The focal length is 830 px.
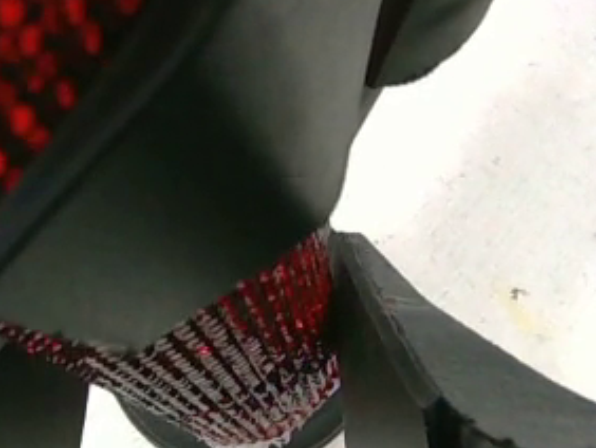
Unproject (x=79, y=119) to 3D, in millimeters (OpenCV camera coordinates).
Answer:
(-17, -8, 64)

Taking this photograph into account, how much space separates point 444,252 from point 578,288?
0.188 feet

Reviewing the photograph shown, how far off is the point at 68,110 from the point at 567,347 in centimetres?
32.0

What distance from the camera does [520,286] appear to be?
0.359 m

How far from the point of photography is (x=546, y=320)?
1.164 ft

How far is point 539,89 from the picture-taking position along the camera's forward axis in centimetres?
39.2

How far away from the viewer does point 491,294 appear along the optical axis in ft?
1.170

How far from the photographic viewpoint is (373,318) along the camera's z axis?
0.103m

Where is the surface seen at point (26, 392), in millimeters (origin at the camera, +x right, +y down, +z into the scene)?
(-32, 20, 98)

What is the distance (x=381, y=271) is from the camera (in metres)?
0.123

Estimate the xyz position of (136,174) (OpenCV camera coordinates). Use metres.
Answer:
(-0.013, -0.004, 0.066)

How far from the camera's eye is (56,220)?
0.066 metres

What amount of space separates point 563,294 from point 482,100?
95 millimetres

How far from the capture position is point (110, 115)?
0.206 feet

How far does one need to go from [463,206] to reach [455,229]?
0.038 ft

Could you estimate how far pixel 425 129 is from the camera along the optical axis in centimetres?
38.0

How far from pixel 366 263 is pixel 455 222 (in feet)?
0.806

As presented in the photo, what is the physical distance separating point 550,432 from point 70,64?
47 millimetres
